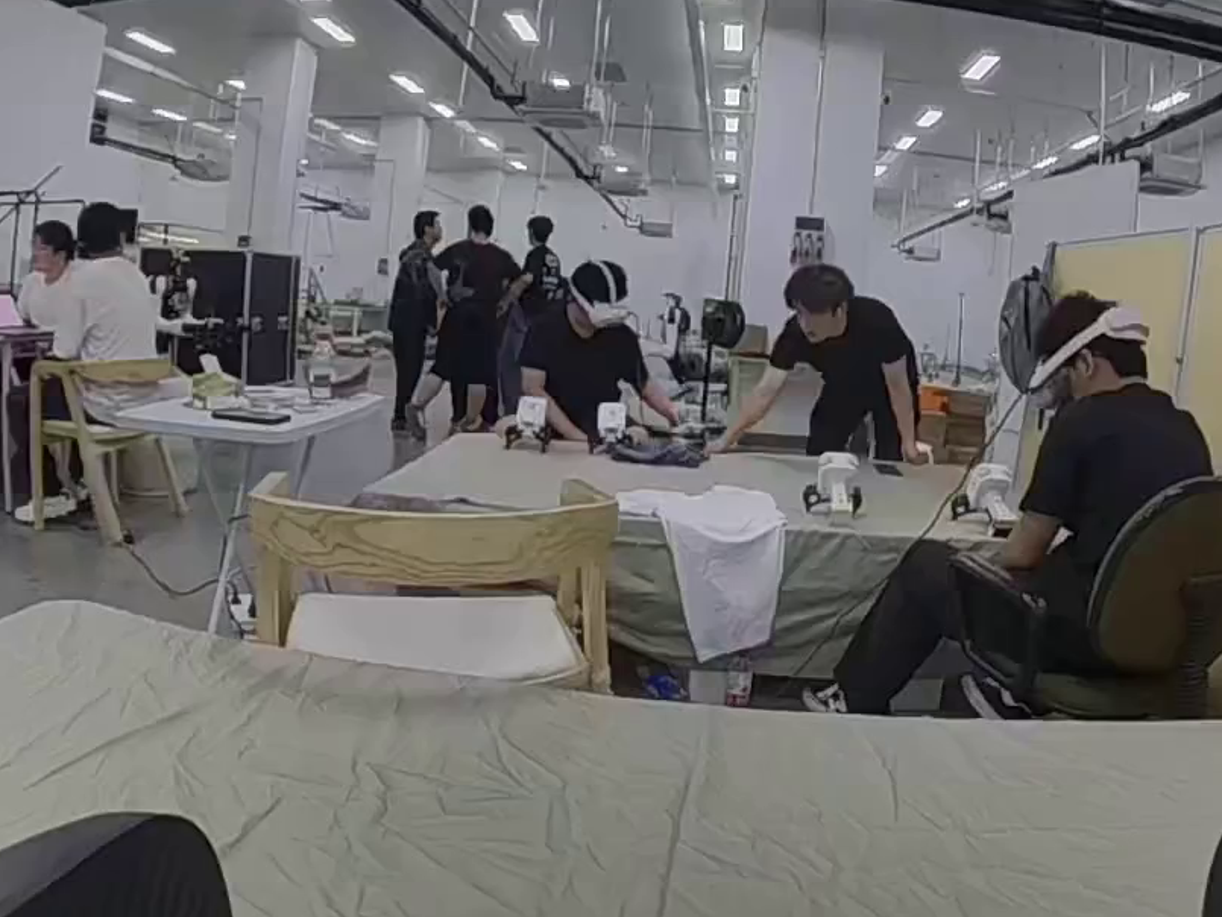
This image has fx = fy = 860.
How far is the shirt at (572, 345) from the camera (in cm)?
330.1
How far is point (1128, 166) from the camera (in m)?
3.17
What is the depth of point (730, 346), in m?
5.89
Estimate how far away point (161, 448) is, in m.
3.10
